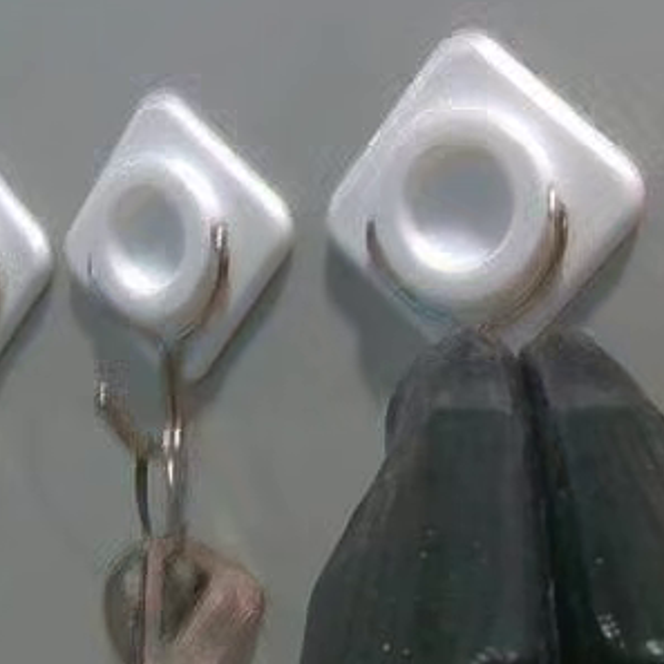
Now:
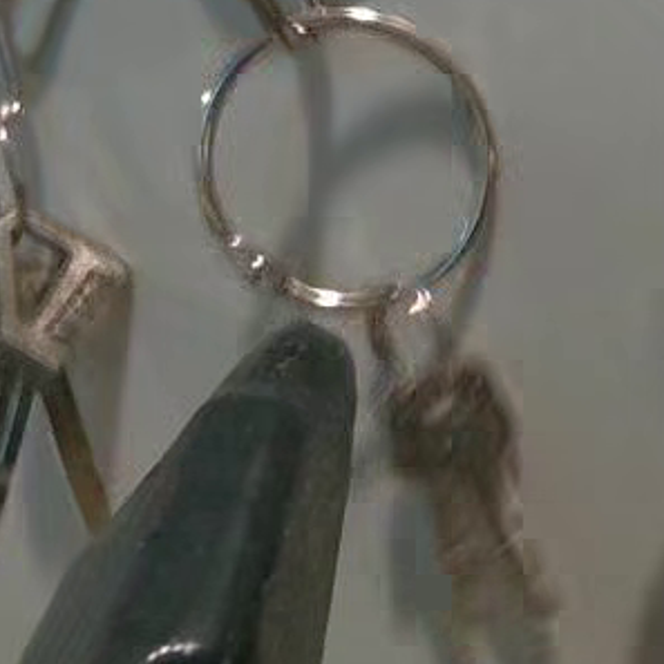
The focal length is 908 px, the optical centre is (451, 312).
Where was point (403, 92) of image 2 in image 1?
hidden
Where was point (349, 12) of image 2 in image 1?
hidden
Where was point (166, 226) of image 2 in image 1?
[304, 562]
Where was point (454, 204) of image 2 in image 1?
hidden
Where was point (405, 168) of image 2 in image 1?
hidden
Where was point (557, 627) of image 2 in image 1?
out of view
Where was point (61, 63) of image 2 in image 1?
[223, 395]
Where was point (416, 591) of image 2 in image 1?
out of view
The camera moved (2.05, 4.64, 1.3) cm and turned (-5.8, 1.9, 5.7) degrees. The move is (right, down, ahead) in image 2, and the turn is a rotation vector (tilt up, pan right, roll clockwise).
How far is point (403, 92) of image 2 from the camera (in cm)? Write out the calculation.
In image 1: hidden, so can't triangulate
Depth ≈ 13.3 cm
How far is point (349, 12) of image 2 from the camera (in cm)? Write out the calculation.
In image 1: hidden, so can't triangulate
Depth ≈ 13.4 cm
